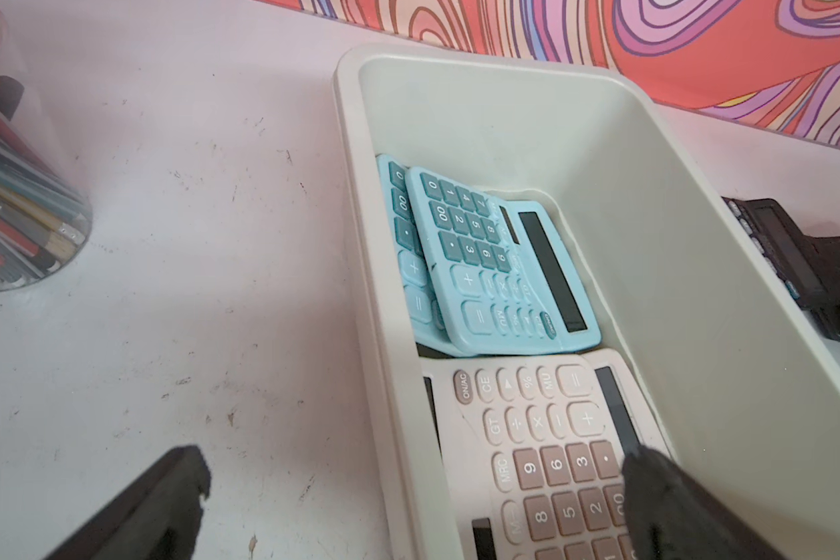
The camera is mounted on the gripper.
Relative to my fingertips, how far to the side is the cream storage box located at (x=689, y=215), in centimeters? Leave out the unit. Count left as positive.
-16.8
How much reach is still needed along the approach axis to get level with the cream storage box located at (x=689, y=215), in centimeters? Leave out the unit.
17.9
